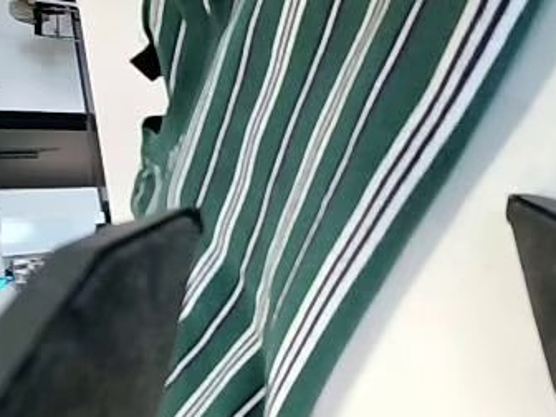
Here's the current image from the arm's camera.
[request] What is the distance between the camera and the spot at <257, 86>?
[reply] 184 millimetres
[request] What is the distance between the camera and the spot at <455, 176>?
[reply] 103 millimetres
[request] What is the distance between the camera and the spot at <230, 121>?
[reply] 209 millimetres
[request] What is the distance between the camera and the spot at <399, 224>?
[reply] 117 millimetres
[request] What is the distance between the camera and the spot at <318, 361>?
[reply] 151 millimetres
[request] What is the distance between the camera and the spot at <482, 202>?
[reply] 98 millimetres
